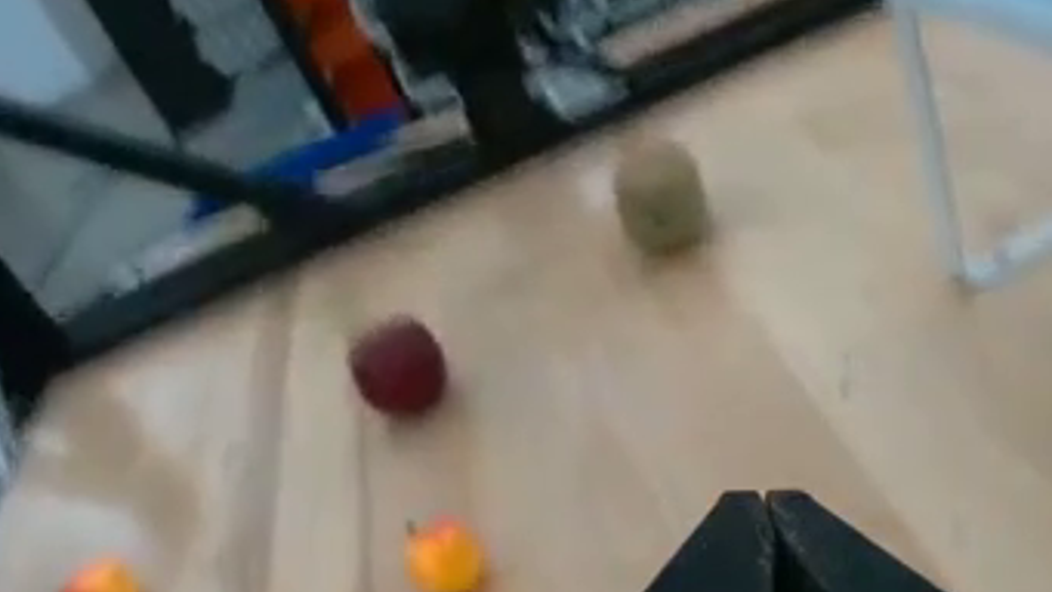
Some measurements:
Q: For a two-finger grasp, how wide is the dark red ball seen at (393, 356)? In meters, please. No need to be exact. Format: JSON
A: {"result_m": 0.04}
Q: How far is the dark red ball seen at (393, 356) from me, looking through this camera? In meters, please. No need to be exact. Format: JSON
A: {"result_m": 0.46}
